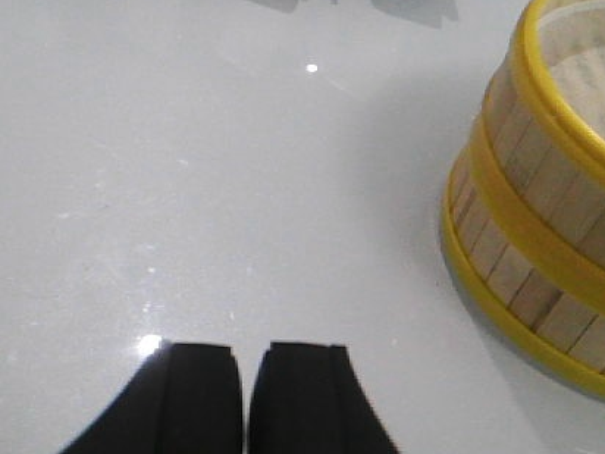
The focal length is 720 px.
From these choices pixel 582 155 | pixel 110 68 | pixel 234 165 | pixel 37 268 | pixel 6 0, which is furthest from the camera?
pixel 6 0

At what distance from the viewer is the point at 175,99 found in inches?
19.31

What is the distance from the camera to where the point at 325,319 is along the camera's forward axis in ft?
1.28

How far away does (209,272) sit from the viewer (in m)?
0.40

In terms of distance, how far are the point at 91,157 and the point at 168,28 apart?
0.496ft

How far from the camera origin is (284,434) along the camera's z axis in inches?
3.58

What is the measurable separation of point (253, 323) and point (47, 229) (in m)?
0.13

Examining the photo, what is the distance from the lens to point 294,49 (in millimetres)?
550

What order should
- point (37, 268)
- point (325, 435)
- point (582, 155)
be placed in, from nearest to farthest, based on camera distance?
1. point (325, 435)
2. point (582, 155)
3. point (37, 268)

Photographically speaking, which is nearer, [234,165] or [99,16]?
[234,165]

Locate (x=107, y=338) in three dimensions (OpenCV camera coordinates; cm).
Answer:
(-9.9, 5.7, 36.1)

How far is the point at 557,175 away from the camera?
336 millimetres

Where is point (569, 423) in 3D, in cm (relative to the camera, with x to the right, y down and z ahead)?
(13.3, 9.9, 37.4)

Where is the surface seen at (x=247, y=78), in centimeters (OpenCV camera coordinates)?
(-4.0, -10.7, 51.7)

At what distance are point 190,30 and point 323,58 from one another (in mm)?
104

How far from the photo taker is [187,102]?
490 millimetres

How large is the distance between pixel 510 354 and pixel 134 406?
0.33 meters

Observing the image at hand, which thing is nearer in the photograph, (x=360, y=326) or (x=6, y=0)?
(x=360, y=326)

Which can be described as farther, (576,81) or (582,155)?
(576,81)

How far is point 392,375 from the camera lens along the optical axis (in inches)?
14.77

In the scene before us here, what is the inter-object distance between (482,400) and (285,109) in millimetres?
236

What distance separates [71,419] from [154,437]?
0.876 feet

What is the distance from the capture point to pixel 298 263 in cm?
41.4
